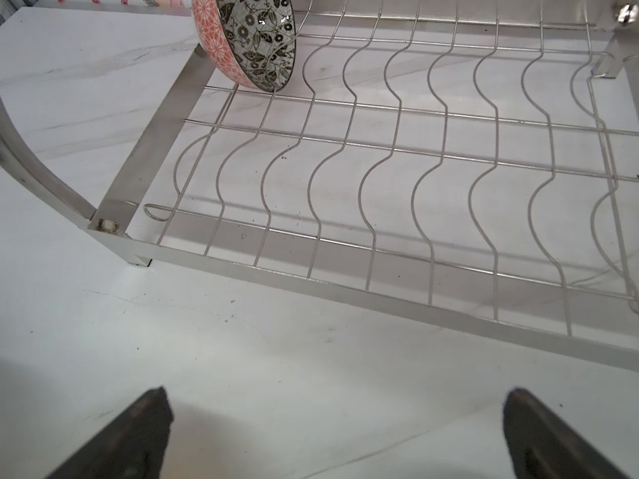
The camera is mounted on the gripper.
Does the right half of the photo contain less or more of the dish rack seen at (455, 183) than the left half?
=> more
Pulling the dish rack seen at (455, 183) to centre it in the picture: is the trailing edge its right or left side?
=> right
